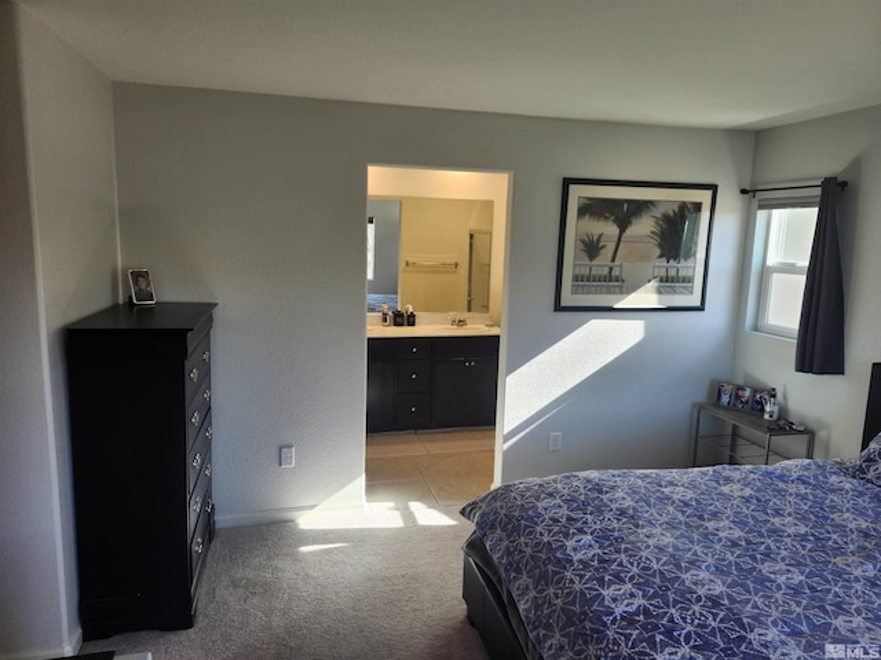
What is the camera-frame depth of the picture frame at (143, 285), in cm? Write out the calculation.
Edges: (142, 269), (142, 305)
Real span parallel to the image plane ≈ 18.4 cm
Span in pixels = 305 − 269 = 36 px
Focal length ≈ 610 px
Distance = focal length × real span ÷ span in pixels = 610 × 18.4 ÷ 36 = 311.8 cm
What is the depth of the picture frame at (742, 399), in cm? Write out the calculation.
Edges: (742, 385), (742, 410)
Real span parallel to the image plane ≈ 15.7 cm
Span in pixels = 410 − 385 = 25 px
Distance = focal length × real span ÷ span in pixels = 610 × 15.7 ÷ 25 = 383.1 cm
